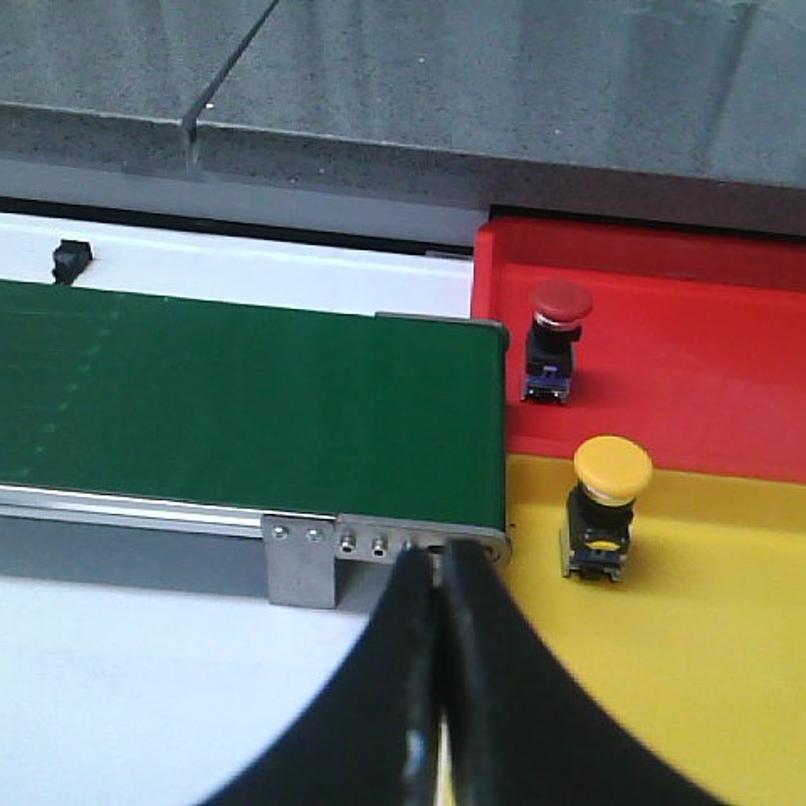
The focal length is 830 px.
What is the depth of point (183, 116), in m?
0.599
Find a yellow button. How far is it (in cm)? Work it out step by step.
Location: (612, 465)
Edge pixels: (586, 441), (637, 492)
Apparent span = √((637 - 586)² + (492 - 441)²) = 72 px
Actual span ≈ 3.6 cm
Depth = focal length × actual span / apparent span = 830 × 3.6 / 72 = 41.5 cm
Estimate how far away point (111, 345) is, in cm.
44.6
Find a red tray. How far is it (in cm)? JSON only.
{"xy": [783, 361], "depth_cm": 58.3}
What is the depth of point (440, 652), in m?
0.086
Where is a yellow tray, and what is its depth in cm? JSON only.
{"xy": [783, 637], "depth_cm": 41.7}
